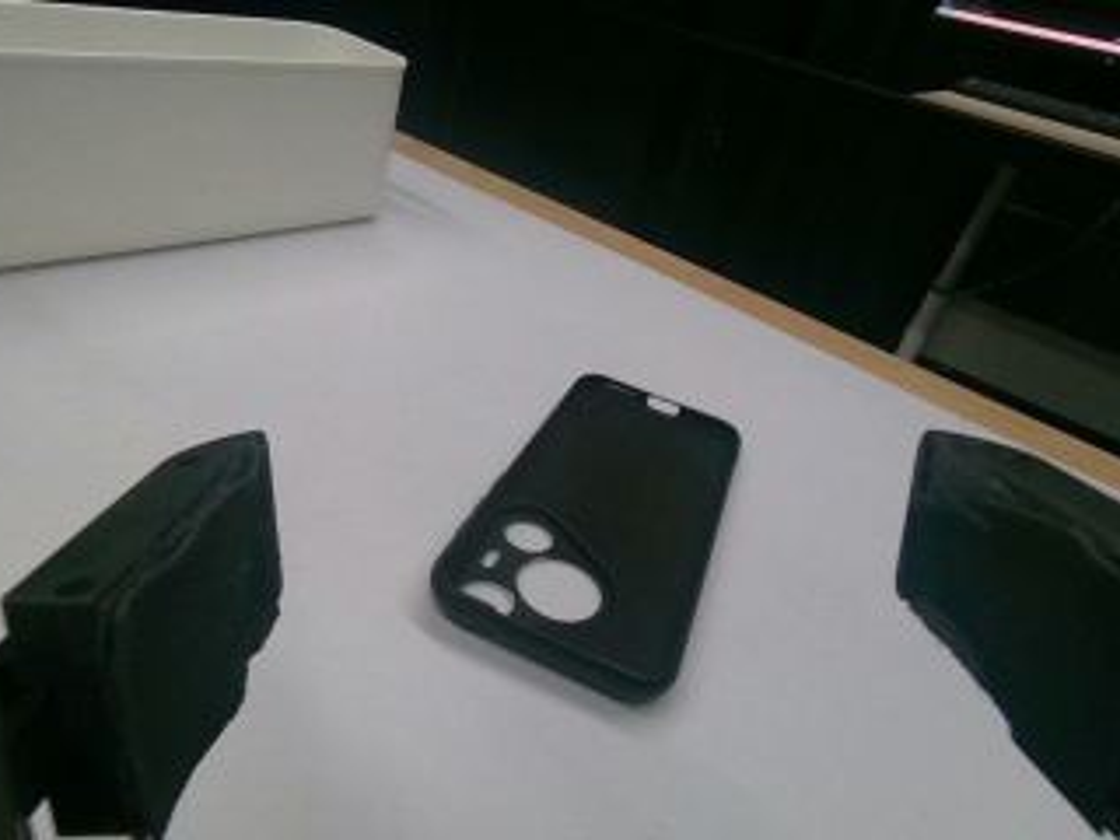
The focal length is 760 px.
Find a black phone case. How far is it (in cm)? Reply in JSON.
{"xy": [617, 481], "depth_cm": 30.0}
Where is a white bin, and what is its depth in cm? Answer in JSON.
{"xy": [22, 131], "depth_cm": 31.1}
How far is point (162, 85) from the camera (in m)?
0.34
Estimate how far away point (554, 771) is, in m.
0.20
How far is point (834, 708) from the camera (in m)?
0.23
